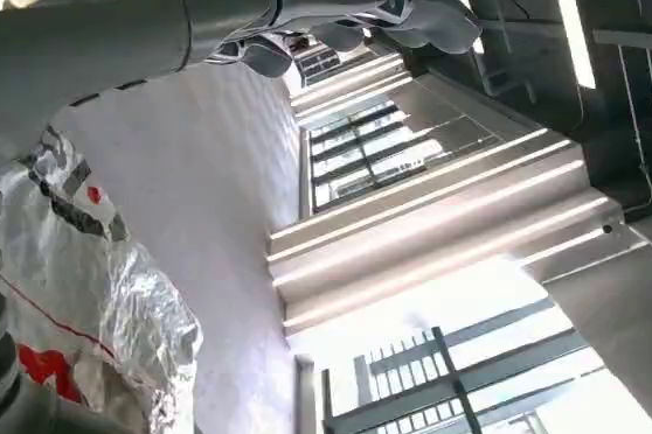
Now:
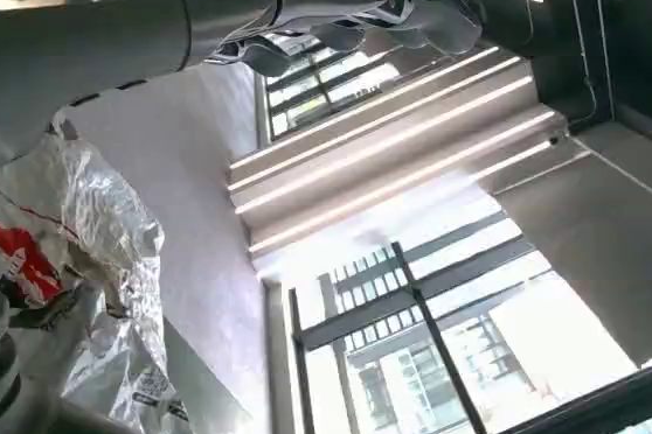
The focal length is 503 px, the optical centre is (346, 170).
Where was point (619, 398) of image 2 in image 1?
out of view
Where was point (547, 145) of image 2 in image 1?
[600, 232]
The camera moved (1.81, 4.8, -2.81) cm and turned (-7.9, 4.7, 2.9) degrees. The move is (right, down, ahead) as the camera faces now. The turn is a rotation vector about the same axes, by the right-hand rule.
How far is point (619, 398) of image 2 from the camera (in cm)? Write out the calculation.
Match in image 1: out of view, so can't triangulate
Depth ≈ 235.6 cm
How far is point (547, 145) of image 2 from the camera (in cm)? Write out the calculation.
Match in image 1: (600, 232)
Lens distortion: small
Without the rotation = (600, 232) rotated by (7.9, -4.7, -2.9) degrees = (550, 150)
Parallax in y = 150 - 145 = 5 px, too small to triangulate
Depth ≈ 366.5 cm
